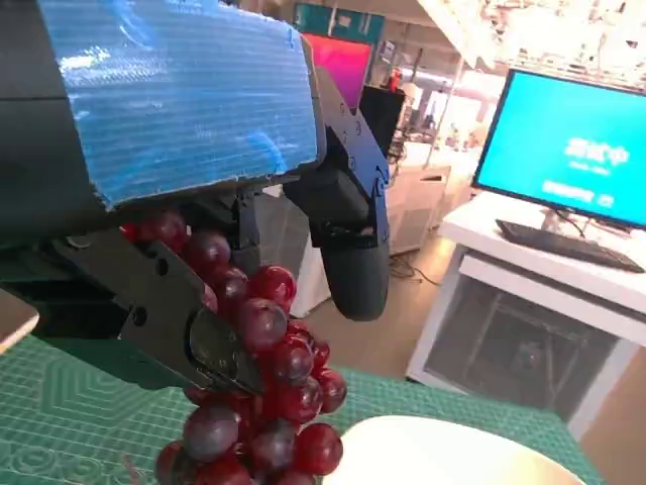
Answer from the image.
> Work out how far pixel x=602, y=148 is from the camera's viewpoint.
109.8 cm
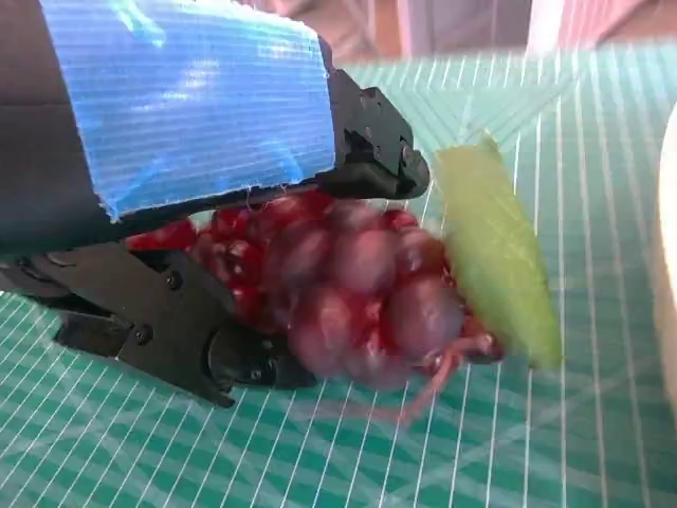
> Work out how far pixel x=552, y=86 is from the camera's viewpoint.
26.0 cm
